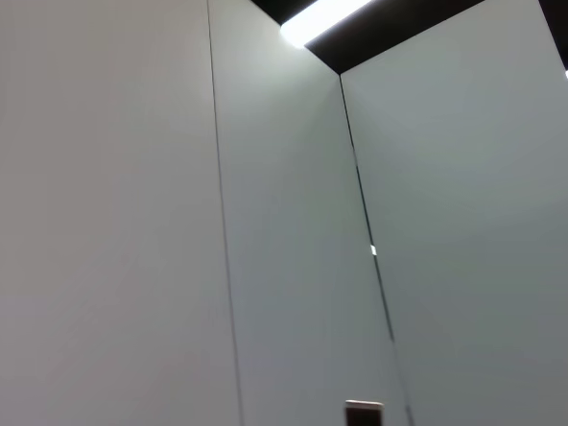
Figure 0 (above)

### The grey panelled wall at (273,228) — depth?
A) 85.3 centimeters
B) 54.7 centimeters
A)

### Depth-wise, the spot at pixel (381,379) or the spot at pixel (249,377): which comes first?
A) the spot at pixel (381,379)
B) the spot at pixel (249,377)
B)

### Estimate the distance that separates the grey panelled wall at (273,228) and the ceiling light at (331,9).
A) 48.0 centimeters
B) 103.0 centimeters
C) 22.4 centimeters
A)

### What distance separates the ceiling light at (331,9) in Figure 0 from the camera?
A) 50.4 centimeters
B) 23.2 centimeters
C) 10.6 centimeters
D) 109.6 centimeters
D)

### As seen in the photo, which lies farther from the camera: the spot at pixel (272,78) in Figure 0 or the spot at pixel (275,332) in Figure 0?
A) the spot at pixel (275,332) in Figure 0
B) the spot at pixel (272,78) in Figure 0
B)

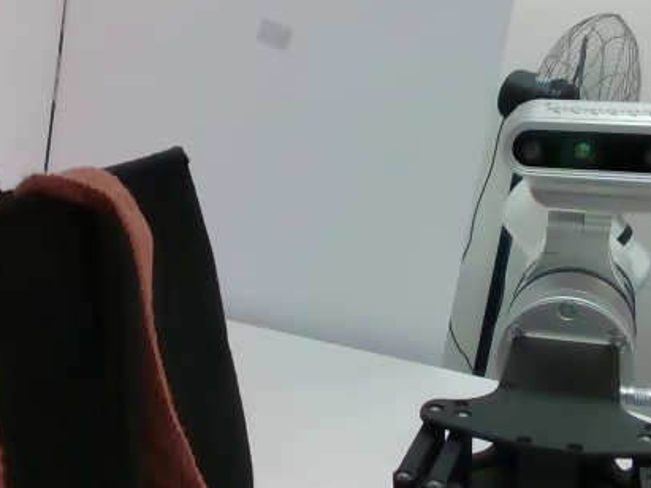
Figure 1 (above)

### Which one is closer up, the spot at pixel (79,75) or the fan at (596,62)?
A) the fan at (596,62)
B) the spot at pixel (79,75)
B)

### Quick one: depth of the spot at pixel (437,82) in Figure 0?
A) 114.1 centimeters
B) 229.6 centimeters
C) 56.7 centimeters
A)

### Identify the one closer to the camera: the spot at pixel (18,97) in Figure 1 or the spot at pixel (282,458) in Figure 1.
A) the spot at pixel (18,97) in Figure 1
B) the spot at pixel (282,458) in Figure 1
B)

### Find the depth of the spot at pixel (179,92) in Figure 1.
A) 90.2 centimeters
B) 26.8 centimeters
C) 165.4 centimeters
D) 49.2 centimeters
A)

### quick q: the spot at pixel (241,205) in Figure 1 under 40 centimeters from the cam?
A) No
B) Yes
A)

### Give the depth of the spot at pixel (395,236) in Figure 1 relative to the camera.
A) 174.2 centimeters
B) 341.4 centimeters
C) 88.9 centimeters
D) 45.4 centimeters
C)

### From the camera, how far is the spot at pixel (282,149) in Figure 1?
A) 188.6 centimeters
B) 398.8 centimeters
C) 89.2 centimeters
C)

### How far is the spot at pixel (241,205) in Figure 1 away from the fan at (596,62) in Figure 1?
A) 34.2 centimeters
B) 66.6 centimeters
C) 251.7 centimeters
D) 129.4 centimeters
D)

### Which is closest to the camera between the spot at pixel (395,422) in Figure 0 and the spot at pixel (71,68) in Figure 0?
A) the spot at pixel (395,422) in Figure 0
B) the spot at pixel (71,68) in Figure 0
B)

